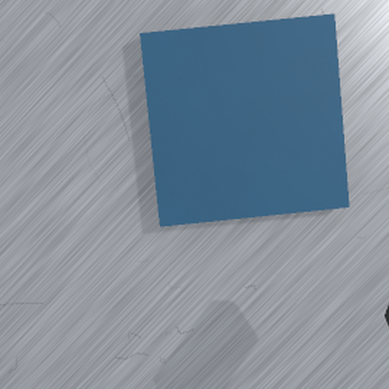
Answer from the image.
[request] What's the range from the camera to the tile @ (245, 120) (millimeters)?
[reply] It's roughly 184 mm from the lens.
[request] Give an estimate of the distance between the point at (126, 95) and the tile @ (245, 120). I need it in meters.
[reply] That's roughly 0.040 m.
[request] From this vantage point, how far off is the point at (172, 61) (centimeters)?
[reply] Around 18.1 cm.
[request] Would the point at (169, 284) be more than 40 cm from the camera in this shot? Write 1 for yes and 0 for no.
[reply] 0
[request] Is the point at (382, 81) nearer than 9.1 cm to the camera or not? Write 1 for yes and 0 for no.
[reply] 0
